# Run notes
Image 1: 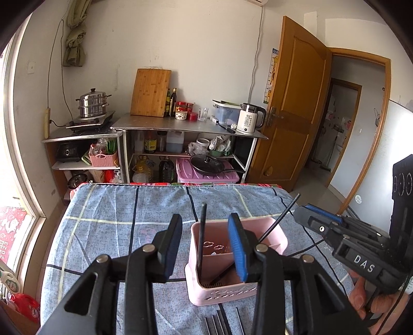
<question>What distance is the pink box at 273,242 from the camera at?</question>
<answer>0.24 m</answer>
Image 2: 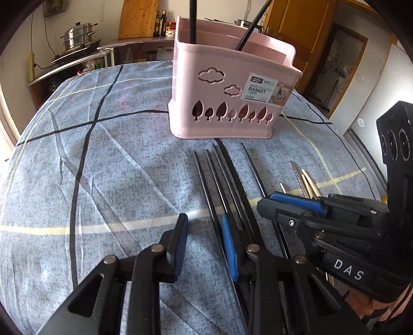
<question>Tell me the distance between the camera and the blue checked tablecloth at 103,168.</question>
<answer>0.14 m</answer>
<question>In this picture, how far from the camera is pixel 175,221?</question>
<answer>0.12 m</answer>
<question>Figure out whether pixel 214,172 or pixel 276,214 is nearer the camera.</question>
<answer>Pixel 276,214</answer>
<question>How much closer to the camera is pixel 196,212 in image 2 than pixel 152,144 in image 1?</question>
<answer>1.22 m</answer>
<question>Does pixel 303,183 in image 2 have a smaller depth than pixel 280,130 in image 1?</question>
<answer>Yes</answer>
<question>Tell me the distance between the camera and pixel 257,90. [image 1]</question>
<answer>1.43 m</answer>
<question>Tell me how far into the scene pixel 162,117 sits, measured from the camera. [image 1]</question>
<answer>1.29 m</answer>
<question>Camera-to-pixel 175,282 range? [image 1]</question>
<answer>0.25 m</answer>
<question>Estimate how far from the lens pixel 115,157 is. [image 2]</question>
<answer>0.15 m</answer>
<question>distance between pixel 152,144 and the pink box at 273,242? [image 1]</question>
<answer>1.32 m</answer>
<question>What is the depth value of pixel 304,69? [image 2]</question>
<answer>1.15 m</answer>
